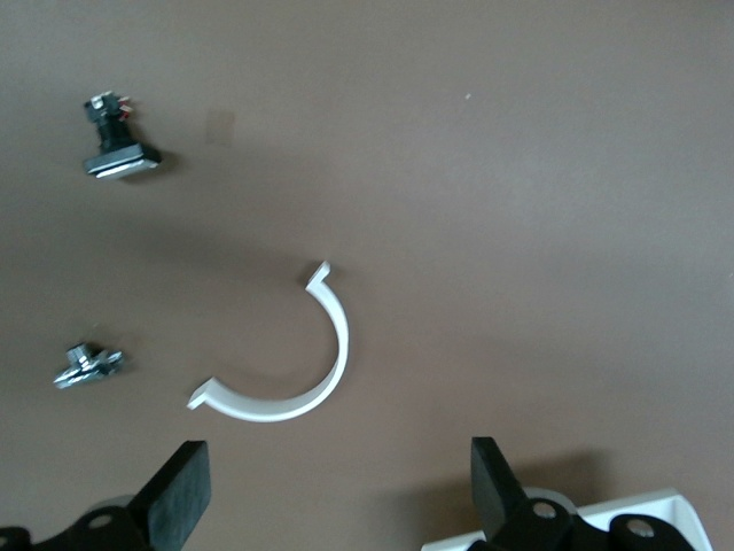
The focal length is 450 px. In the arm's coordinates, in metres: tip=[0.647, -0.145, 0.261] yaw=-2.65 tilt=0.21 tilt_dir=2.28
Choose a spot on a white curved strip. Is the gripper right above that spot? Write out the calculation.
White curved strip: pixel (212, 393)
Going straight down, the gripper lands at: (346, 264)
Error right in the image ~ -0.136 m
Error up in the image ~ -0.122 m
Image right, in the arm's axes = (cos(yaw), sin(yaw)) = (cos(-2.65), sin(-2.65)) = (-0.882, -0.472)
Image up, in the arm's axes = (-sin(yaw), cos(yaw)) = (0.472, -0.882)
Move = error right * image right + error up * image up = -0.136 * (-0.882, -0.472) + (-0.122) * (0.472, -0.882) = (0.062, 0.172) m
Target = tip + move = (0.647, -0.145) + (0.062, 0.172) = (0.709, 0.027) m
Distance to move = sqrt(0.062**2 + 0.172**2) = 0.183 m
Lined up (within 0.02 m)? 0.183 >= 0.02, so no
